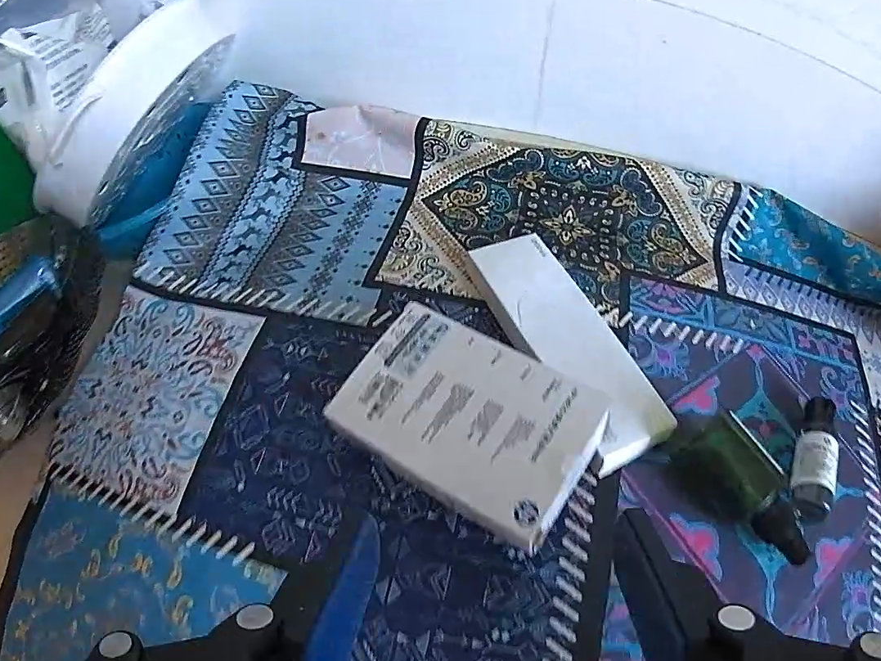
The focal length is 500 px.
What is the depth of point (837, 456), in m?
0.24
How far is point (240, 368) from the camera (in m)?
0.26
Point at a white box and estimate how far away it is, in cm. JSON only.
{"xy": [488, 429], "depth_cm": 21.0}
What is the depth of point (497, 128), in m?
0.33
